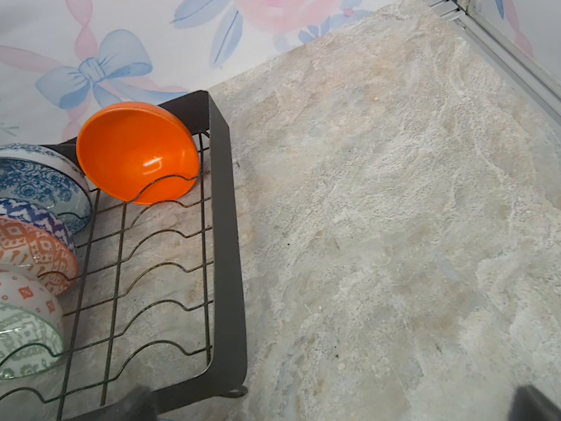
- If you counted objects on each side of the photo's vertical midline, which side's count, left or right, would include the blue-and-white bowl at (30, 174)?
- left
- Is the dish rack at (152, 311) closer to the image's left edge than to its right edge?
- yes
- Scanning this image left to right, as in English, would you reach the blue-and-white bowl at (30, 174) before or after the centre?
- before
